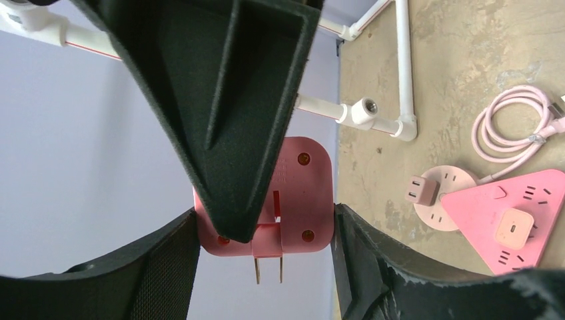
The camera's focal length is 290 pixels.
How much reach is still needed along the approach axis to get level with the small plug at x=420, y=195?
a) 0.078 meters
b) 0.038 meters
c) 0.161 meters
c)
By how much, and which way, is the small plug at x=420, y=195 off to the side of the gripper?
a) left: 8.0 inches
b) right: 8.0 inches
b)
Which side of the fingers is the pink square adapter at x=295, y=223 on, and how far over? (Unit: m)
Right: 0.012 meters
